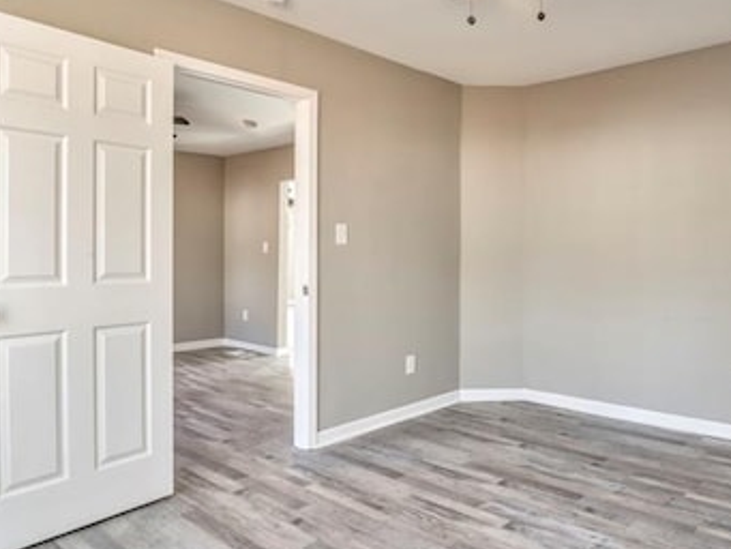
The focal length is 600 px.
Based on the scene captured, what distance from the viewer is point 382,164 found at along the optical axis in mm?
4004

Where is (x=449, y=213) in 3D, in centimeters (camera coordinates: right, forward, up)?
(66, 449, 46)

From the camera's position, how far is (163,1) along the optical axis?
9.91 feet

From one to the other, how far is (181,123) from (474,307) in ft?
10.8

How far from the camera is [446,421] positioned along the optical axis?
406cm

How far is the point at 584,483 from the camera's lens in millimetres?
2881

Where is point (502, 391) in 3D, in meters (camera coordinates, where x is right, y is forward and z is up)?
(1.09, 4.54, -0.91)

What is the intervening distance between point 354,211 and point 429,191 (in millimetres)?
744

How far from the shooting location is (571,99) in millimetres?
4207

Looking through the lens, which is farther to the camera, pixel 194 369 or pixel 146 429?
pixel 194 369

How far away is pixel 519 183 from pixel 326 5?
81.0 inches

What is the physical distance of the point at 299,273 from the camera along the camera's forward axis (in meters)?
3.70

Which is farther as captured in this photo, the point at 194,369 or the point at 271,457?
the point at 194,369

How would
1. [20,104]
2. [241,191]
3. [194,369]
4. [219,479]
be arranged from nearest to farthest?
1. [20,104]
2. [219,479]
3. [194,369]
4. [241,191]

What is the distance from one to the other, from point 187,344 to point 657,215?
5740mm

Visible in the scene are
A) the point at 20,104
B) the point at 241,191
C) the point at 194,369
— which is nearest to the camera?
the point at 20,104

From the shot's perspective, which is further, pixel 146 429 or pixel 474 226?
pixel 474 226

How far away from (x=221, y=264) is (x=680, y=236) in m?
5.76

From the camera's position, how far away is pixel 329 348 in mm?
3712

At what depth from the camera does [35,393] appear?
258 centimetres

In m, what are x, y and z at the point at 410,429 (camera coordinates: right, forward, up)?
(0.32, 3.90, -1.01)

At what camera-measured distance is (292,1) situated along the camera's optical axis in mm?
3144

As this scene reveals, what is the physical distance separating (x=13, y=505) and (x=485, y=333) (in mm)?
3070
